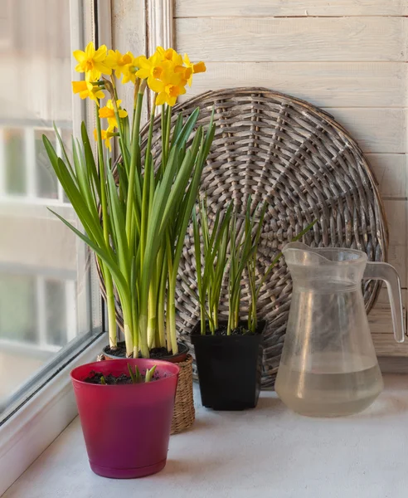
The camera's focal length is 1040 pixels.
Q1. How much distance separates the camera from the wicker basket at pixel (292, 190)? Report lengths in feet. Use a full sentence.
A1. The range from the camera to the wicker basket at pixel (292, 190) is 4.5 ft.

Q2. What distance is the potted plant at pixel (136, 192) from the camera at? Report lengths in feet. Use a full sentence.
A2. The distance between the lens and the potted plant at pixel (136, 192) is 4.0 ft.

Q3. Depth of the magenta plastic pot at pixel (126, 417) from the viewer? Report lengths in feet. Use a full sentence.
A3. The magenta plastic pot at pixel (126, 417) is at a depth of 3.5 ft.

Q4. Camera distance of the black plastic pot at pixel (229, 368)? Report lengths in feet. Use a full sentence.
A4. The depth of the black plastic pot at pixel (229, 368) is 4.2 ft.

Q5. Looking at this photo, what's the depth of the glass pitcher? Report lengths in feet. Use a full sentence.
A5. The range from the camera to the glass pitcher is 4.0 ft.

